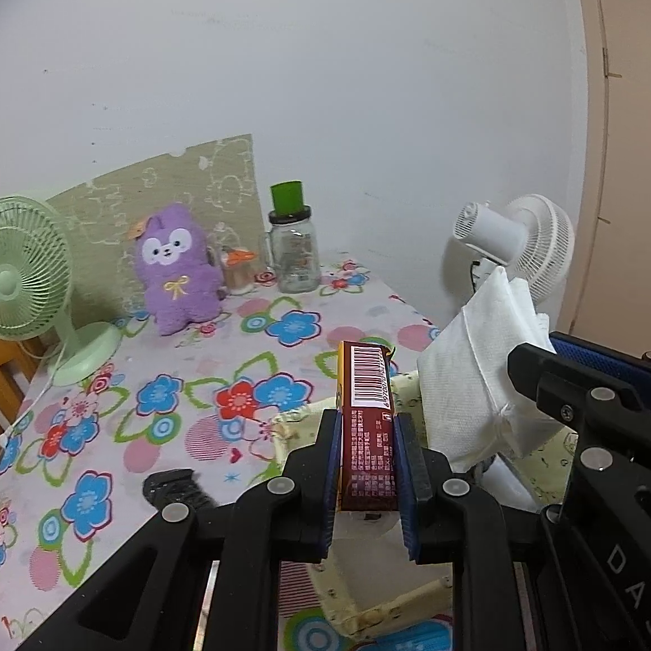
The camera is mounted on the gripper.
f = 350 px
### Suppose a sound pulse were emitted from the camera. Which would it hit later, the barcode or the green lid?
the green lid

### If the two objects switched spots, which would shift left in the camera's view, the purple plush or the green lid?
the green lid

### A vertical partition drawn in the image halfway between the barcode and the purple plush splits the picture in two. Which part holds the barcode: right or left?
right

### If the camera moved only as far as the green lid is away, would it still fall short of the barcode?
no

